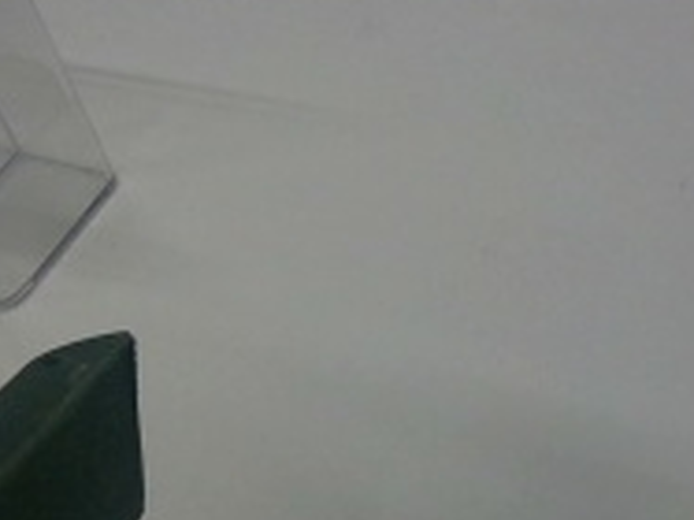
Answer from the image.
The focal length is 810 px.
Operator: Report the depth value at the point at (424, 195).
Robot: ~23.6 cm
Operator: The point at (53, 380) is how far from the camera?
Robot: ~8.2 cm
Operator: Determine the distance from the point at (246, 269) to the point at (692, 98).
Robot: ~14.3 cm
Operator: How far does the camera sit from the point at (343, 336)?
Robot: ~20.7 cm
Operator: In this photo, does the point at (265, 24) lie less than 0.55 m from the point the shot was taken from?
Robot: yes
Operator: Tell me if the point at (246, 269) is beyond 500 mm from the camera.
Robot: no
